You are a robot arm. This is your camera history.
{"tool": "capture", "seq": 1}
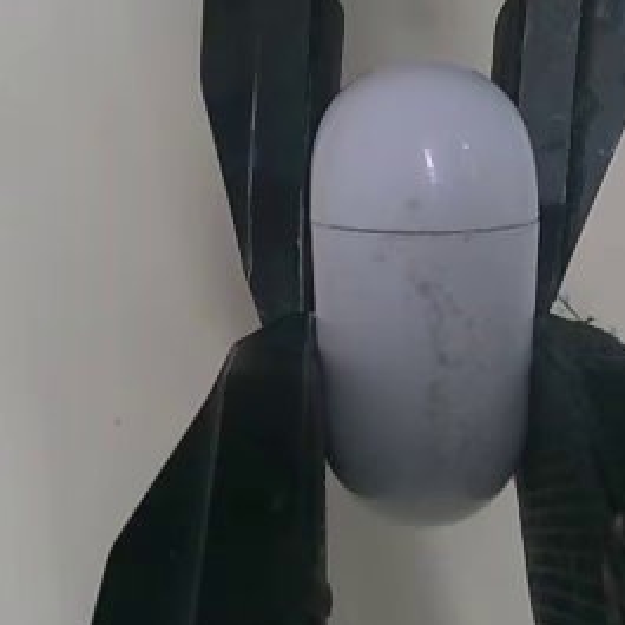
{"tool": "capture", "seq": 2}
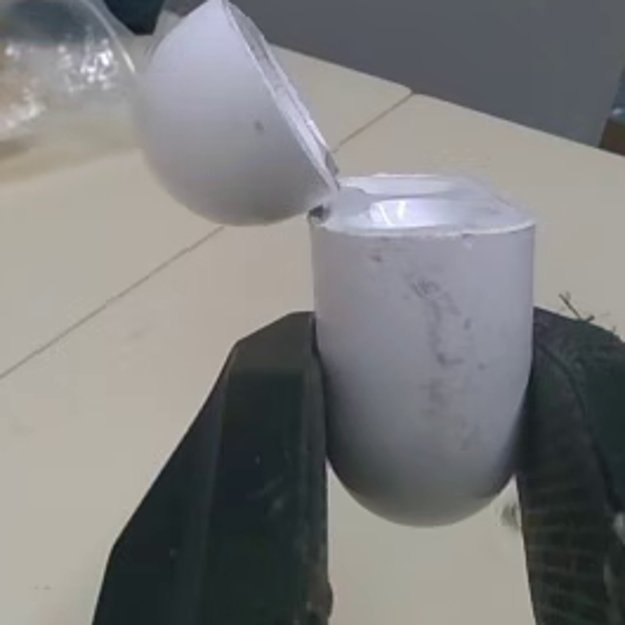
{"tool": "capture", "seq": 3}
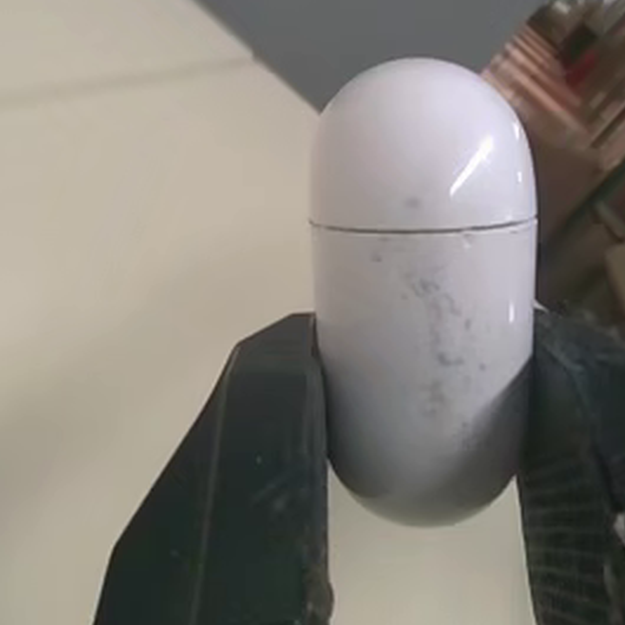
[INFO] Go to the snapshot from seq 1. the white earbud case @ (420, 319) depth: 3.1 inches
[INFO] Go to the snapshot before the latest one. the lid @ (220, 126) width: 0.6 inches
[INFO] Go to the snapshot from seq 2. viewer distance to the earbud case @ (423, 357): 3.1 inches
